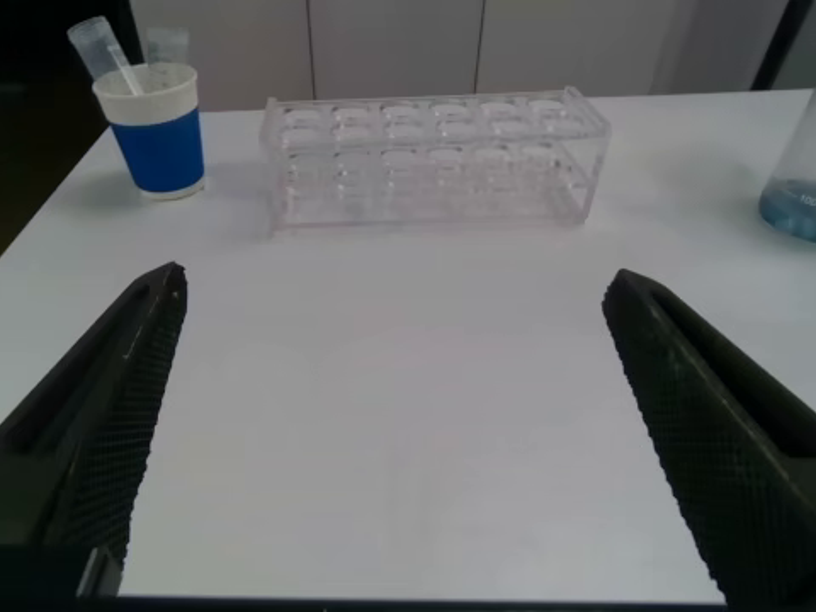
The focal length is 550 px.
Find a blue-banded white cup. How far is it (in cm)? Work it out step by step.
Pixel: (152, 118)
Opposite edges: (143, 65), (154, 197)
Span in pixels = √((154 − 143)² + (197 − 65)²) = 132 px
Physical span ≈ 10.4 cm
Distance = focal length × physical span / span in pixels = 550 × 10.4 / 132 = 43.3 cm
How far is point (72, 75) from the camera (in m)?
3.061
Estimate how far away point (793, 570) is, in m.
0.066
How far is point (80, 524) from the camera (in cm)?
7.1
